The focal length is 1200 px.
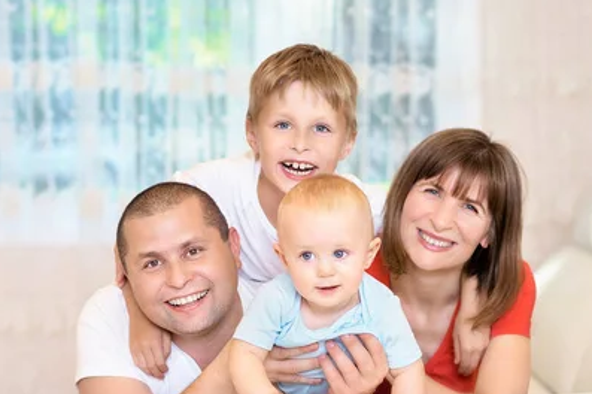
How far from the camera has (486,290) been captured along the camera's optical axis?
2325 millimetres

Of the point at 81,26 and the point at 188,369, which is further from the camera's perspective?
the point at 81,26

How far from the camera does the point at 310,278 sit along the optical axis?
1.91m

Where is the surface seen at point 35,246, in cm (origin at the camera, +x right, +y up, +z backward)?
(-94, -18, -427)

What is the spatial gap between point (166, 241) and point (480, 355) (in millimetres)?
645

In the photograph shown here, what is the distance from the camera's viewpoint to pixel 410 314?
7.87ft

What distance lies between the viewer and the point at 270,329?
1974 mm

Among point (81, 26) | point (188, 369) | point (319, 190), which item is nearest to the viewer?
point (319, 190)

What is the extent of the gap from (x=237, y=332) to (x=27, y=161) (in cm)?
245

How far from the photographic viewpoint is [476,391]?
226 cm

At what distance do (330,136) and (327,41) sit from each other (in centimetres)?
186

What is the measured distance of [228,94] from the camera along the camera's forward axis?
427 cm

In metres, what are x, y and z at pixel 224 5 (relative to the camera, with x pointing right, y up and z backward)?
(-0.25, 0.68, -4.28)

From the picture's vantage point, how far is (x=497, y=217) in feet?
7.46

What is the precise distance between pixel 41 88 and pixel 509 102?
1.67 m

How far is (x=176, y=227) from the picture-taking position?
2.19 meters

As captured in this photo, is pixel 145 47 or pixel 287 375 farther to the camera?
pixel 145 47

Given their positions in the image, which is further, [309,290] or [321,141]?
[321,141]

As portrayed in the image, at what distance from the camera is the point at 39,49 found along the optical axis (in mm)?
4236

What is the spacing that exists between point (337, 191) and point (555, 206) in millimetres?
2580

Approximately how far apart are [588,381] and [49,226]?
2198 mm

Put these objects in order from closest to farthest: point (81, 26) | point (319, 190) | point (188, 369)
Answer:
point (319, 190) < point (188, 369) < point (81, 26)

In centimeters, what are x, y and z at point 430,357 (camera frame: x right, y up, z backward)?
(27, -32, -242)
